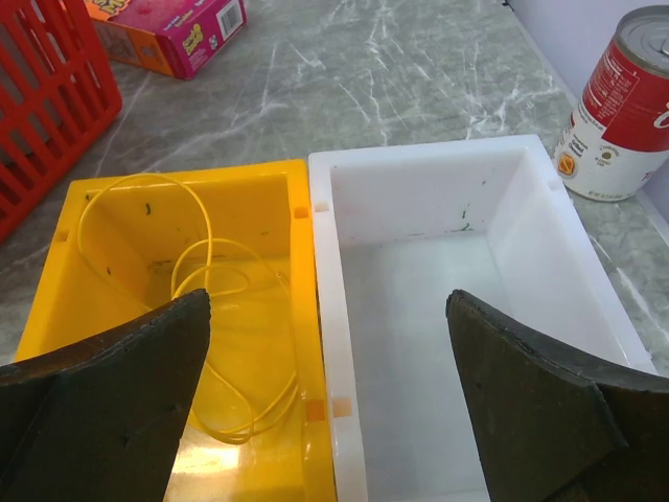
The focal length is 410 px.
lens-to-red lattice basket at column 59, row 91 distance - 0.28 metres
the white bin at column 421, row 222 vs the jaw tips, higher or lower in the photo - higher
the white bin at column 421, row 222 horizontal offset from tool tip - 0.05 metres to the right
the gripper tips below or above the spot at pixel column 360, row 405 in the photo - above
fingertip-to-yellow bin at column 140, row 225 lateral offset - 0.11 metres to the left
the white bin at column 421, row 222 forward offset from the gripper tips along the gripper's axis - 0.09 metres
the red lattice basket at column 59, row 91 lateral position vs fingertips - 0.19 metres to the left
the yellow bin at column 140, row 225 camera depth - 0.22 metres
